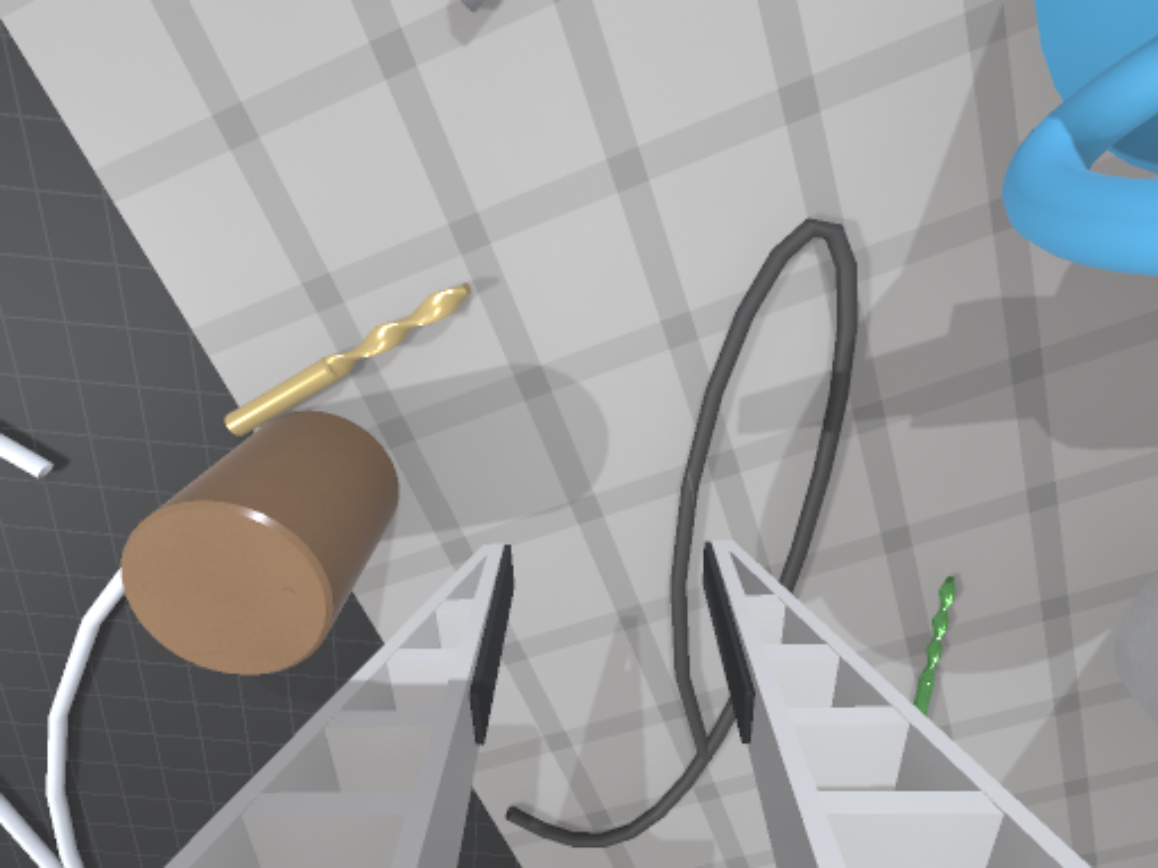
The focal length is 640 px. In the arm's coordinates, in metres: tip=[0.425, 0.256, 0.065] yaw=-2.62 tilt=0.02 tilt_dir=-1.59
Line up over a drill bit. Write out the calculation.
Drill bit: at (342, 362)
Going straight down, the gripper lands at: (602, 455)
Error right in the image ≈ -0.055 m
Error up in the image ≈ 0.026 m
Image right, in the arm's axes = (cos(yaw), sin(yaw)) = (cos(-2.62), sin(-2.62)) = (-0.867, -0.498)
Image up, in the arm's axes = (-sin(yaw), cos(yaw)) = (0.498, -0.867)
Move = error right * image right + error up * image up = -0.055 * (-0.867, -0.498) + 0.026 * (0.498, -0.867) = (0.061, 0.005) m
Target = tip + move = (0.425, 0.256) + (0.061, 0.005) = (0.486, 0.261) m
Length of the move = sqrt(0.061^2 + 0.005^2) = 0.061 m
Lined up before moving (within 0.02 m)? 0.061 >= 0.02, so no
